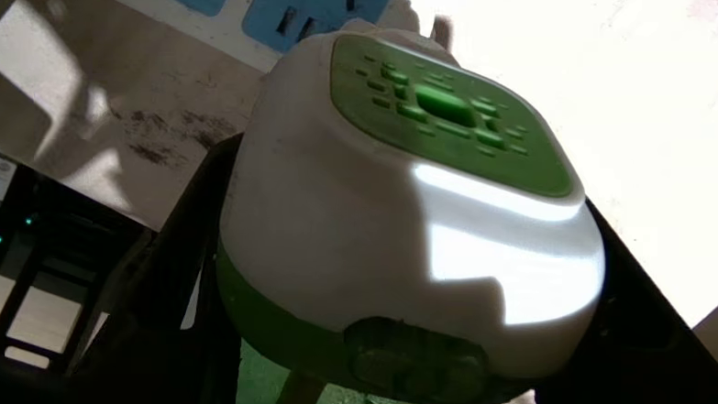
From the lens, point <713, 200> is about 24 cm away.
In camera coordinates, point <544, 36> has a depth of 20 cm.
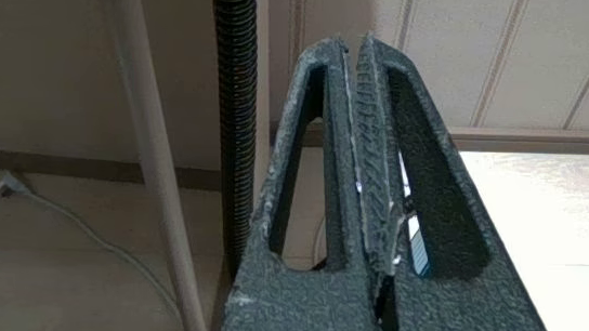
From the lens, point <52, 87> is about 80 cm away.
In camera coordinates, point <548, 237> has a depth of 89 cm.
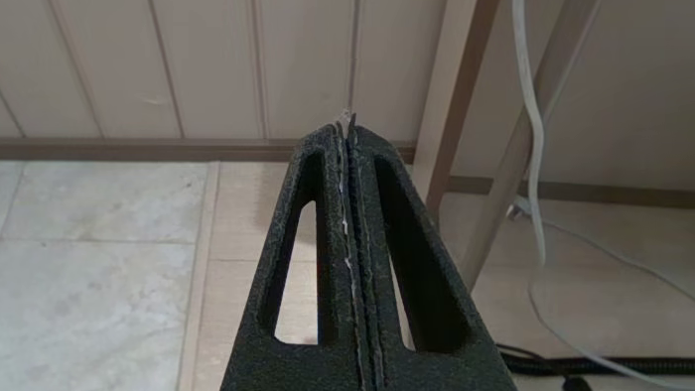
From the lens, point <626, 289> is about 90 cm away.
In camera coordinates, point <614, 353> has a depth of 85 cm.
